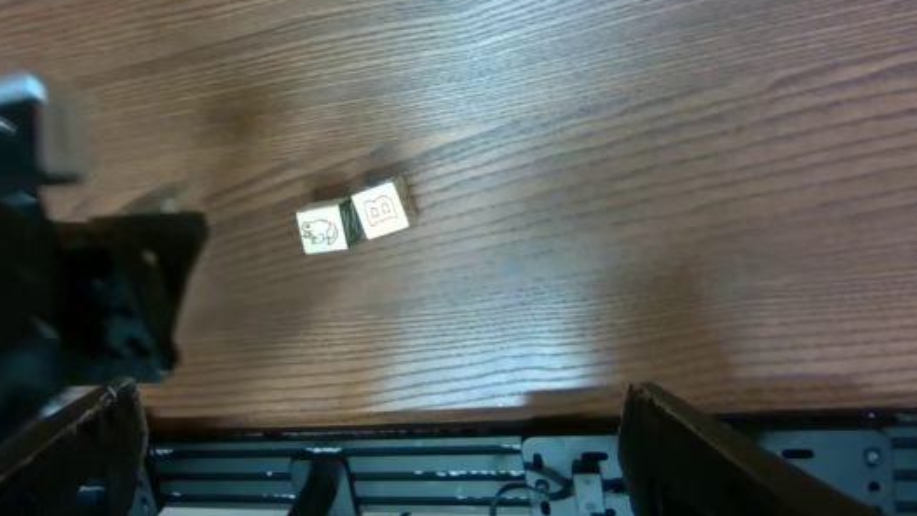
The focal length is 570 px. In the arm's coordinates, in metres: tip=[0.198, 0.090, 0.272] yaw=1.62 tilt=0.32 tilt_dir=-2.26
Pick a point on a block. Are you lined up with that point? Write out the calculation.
Block: at (380, 203)
Going straight down, the gripper lands at: (485, 165)
Gap right in the picture ≈ -0.061 m
Gap up in the picture ≈ -0.022 m
Picture right, in the arm's axes = (cos(yaw), sin(yaw)) = (cos(1.62), sin(1.62)) = (-0.049, 0.999)
Picture up, in the arm's axes = (-sin(yaw), cos(yaw)) = (-0.999, -0.049)
Move = gap right × picture right + gap up × picture up = -0.061 × (-0.049, 0.999) + (-0.022) × (-0.999, -0.049) = (0.025, -0.060) m
Target = tip + move = (0.198, 0.090) + (0.025, -0.060) = (0.223, 0.030) m
Length of the move = √(0.025² + (-0.060)²) = 0.065 m
Lined up (within 0.02 m)? 0.065 ≥ 0.02, so no
